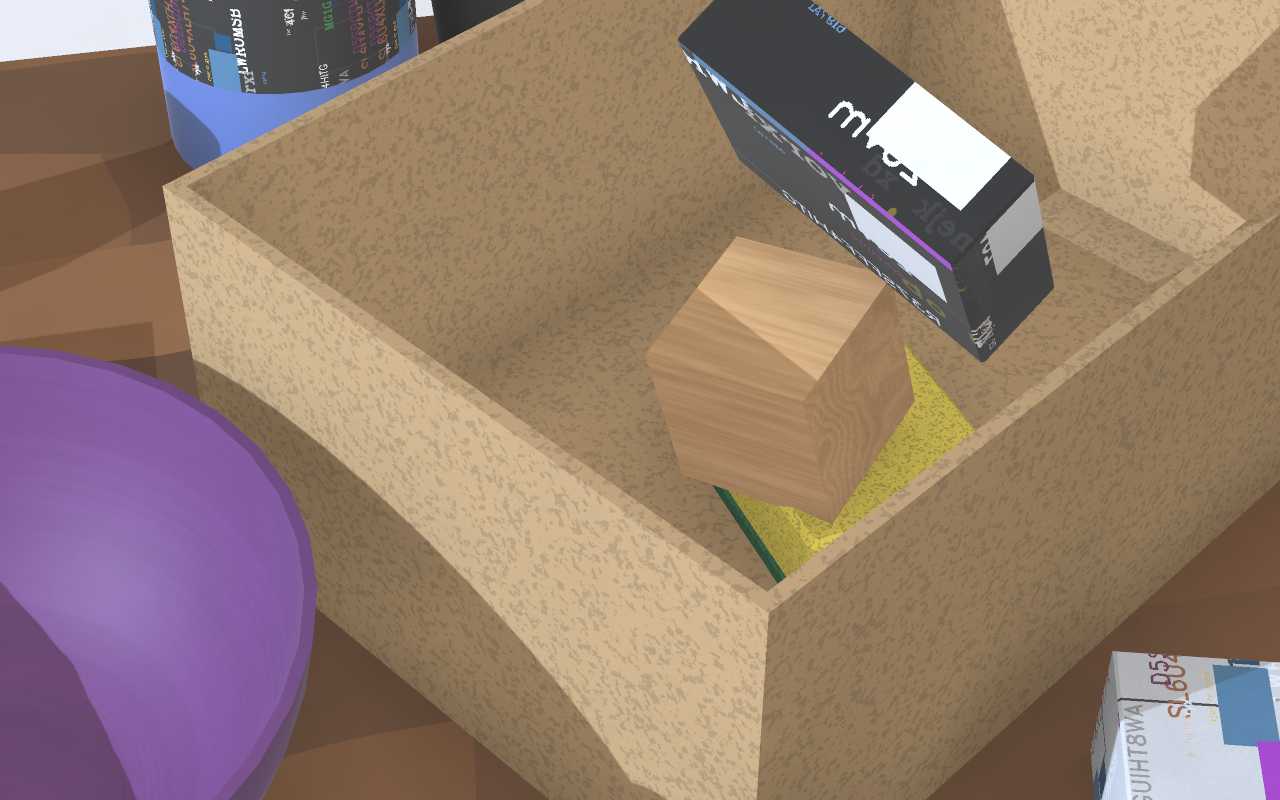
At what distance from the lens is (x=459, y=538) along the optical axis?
0.51 m

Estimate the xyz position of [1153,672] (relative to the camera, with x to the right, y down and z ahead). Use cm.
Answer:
(12.4, 6.6, 52.1)

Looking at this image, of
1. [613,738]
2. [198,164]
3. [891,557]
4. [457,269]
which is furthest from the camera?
[198,164]

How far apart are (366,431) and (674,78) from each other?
191 millimetres

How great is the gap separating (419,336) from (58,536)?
0.12 m

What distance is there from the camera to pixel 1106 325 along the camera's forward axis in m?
0.67

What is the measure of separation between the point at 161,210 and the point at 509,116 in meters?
0.17

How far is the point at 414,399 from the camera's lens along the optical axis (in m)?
0.49

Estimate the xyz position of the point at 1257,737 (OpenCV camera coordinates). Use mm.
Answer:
(144, 79, 506)

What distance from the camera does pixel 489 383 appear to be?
65.2 centimetres

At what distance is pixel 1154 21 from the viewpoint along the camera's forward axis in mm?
665

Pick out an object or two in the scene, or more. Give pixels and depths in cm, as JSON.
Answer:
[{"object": "cube", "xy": [783, 377], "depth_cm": 53.9}]

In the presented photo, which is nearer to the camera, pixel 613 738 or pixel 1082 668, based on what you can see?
pixel 613 738

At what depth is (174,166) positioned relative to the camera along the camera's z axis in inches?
29.11

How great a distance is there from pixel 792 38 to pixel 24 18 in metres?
0.77

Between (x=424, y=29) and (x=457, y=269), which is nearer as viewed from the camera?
(x=457, y=269)

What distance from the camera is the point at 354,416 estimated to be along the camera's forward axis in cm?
51.5

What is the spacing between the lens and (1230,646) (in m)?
0.58
